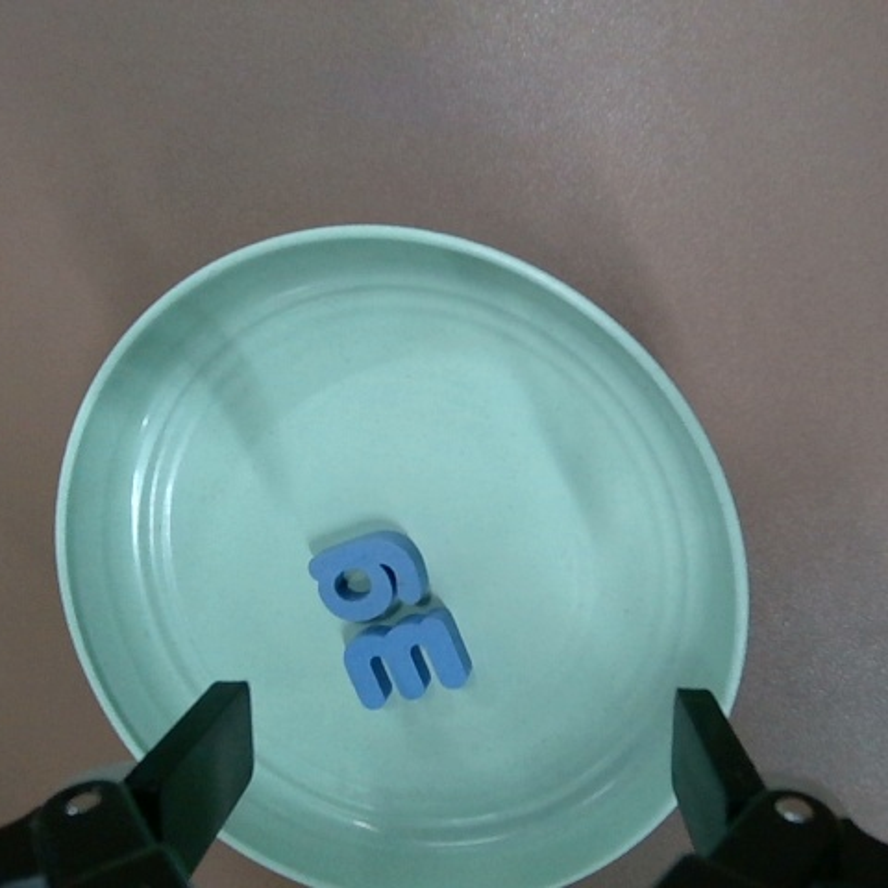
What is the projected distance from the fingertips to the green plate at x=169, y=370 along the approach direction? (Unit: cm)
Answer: 5.1 cm
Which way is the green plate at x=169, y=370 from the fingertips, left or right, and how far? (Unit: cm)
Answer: Left 8.9 cm
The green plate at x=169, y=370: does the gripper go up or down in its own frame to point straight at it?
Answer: Up
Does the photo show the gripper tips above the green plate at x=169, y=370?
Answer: No
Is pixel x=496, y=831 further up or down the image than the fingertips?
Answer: Down
